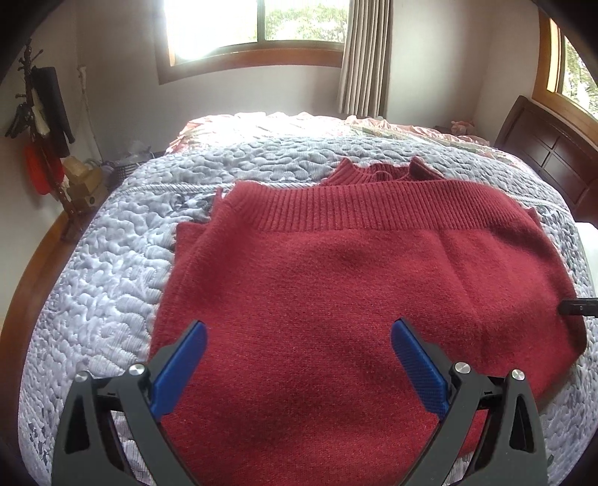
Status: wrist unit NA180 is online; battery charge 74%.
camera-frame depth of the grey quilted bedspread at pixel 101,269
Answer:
Estimated at 20.5 centimetres.
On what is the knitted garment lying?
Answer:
On the quilted bedspread
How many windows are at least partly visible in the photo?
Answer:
Two windows
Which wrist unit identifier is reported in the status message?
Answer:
NA180
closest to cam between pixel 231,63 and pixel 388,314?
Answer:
Should be pixel 388,314.
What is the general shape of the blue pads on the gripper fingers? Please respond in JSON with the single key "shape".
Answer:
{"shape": "rectangular"}
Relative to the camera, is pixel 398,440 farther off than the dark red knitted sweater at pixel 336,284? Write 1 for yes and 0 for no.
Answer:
0
